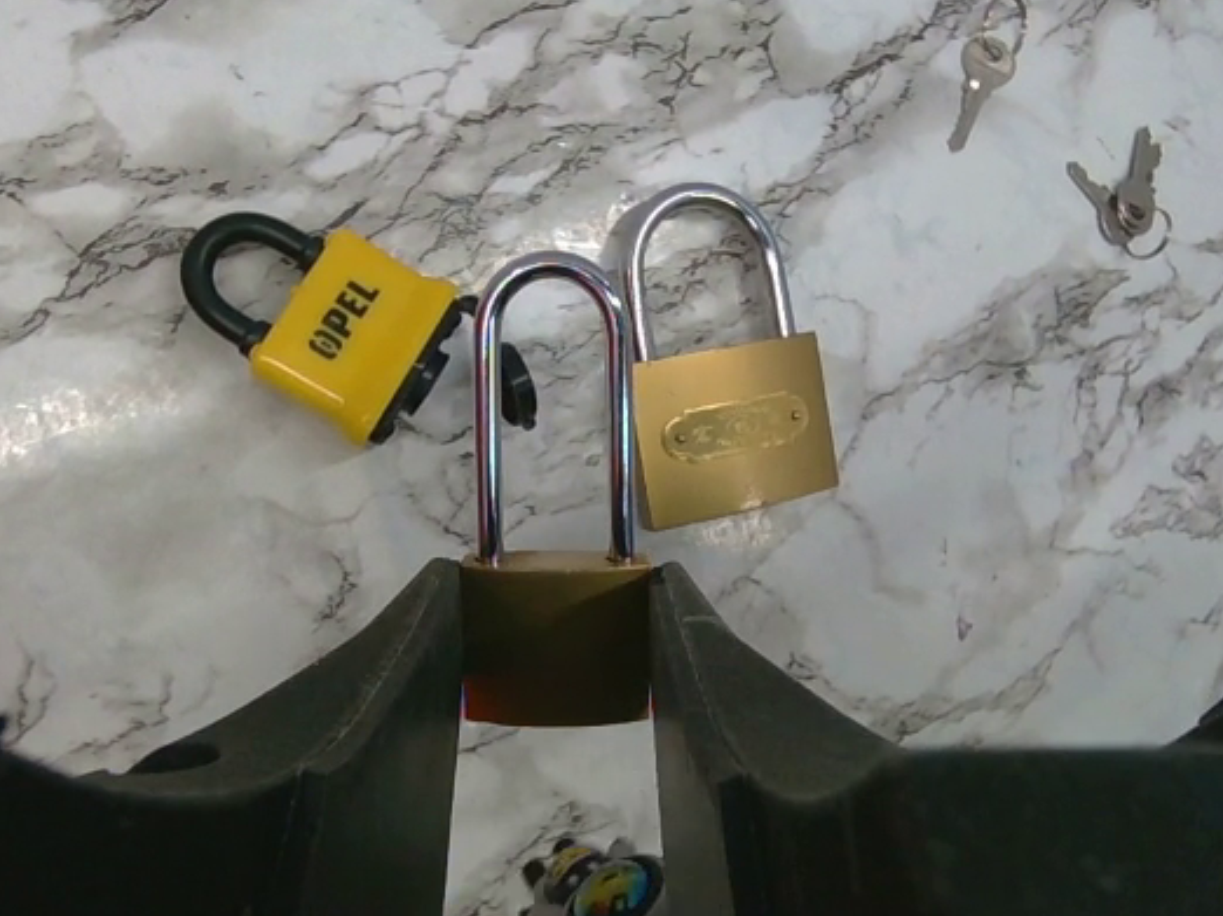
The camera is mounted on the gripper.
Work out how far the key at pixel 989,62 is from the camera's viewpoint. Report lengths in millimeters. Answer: 327mm.
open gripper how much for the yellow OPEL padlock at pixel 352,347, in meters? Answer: 0.043m.
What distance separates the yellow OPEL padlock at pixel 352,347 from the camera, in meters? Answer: 0.224m.
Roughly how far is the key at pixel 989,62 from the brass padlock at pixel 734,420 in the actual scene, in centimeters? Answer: 17.3cm.
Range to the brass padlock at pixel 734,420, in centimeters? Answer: 27.6cm.
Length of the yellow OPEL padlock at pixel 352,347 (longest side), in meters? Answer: 0.068m.
